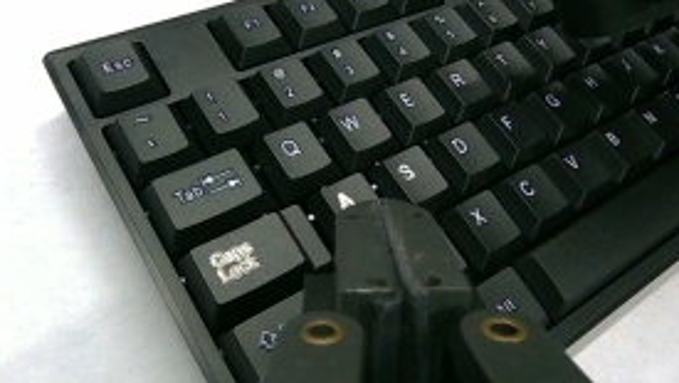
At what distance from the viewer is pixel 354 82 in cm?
14.6

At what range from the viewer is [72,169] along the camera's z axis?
14.0 centimetres

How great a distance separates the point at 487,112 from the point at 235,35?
75 millimetres

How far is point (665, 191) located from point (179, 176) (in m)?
0.13

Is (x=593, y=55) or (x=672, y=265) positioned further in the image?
(x=593, y=55)

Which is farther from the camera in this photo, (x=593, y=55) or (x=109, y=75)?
(x=593, y=55)

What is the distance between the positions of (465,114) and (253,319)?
84 mm

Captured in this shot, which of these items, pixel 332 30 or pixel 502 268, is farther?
pixel 332 30

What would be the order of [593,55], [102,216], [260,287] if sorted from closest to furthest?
[260,287]
[102,216]
[593,55]

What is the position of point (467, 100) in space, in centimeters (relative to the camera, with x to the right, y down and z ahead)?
(3.6, -2.6, 15.3)

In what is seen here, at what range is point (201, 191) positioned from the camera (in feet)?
0.40

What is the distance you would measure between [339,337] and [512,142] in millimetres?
100

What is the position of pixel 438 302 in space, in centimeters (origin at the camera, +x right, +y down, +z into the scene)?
(1.3, 1.5, 7.2)

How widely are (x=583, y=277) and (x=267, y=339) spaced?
3.16 inches

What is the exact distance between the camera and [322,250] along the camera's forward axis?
0.398 ft

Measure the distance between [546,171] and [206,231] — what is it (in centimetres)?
9.4

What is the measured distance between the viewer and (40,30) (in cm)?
16.0

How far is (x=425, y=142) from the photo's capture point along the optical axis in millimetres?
148

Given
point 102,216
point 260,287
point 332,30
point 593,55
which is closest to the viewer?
point 260,287

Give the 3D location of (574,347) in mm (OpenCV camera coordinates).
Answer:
(62, 41, 141)

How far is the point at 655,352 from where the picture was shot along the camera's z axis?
0.15m

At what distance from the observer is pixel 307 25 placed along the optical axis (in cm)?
15.3

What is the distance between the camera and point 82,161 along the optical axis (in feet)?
0.46
